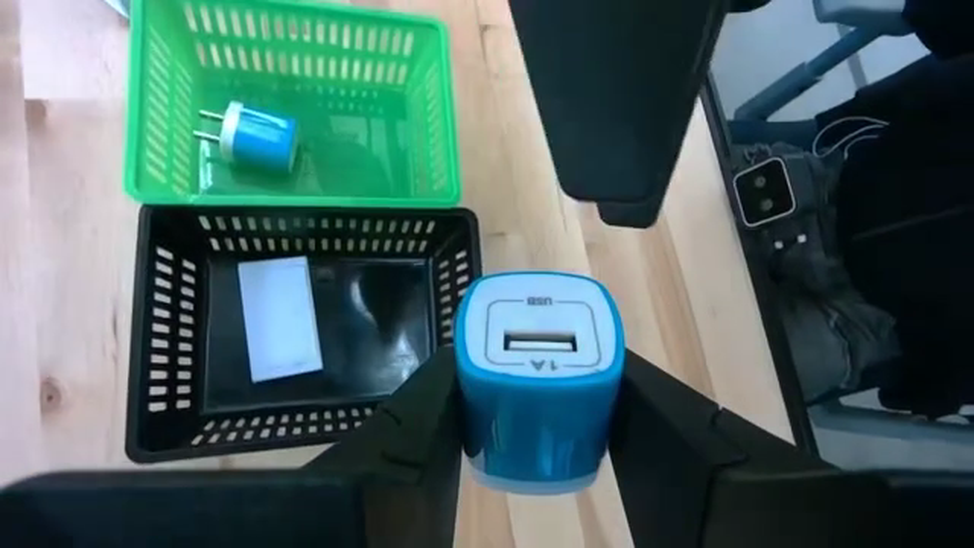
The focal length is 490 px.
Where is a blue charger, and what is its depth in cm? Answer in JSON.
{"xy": [539, 321], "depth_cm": 8.6}
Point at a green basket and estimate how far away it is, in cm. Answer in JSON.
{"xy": [340, 67], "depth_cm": 29.8}
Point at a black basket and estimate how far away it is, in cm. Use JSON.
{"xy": [393, 258], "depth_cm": 29.7}
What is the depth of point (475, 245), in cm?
26.2
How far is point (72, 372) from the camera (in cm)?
23.9
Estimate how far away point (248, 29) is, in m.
0.264
